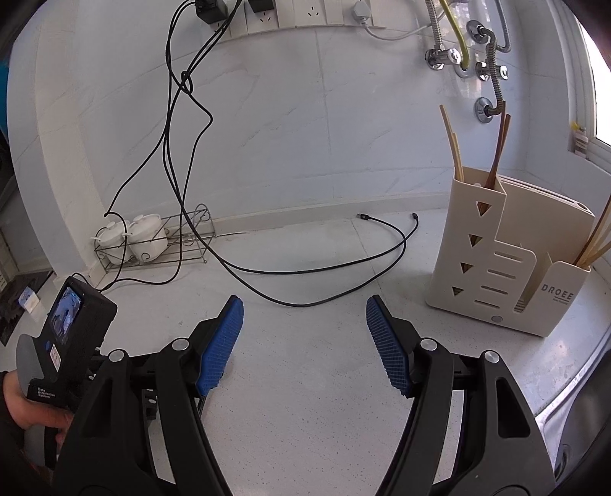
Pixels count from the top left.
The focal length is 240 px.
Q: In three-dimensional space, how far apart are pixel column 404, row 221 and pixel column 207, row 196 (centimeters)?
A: 41.8 cm
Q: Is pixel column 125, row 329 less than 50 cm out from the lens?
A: Yes
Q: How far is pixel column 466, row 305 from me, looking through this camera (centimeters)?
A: 23.0 cm
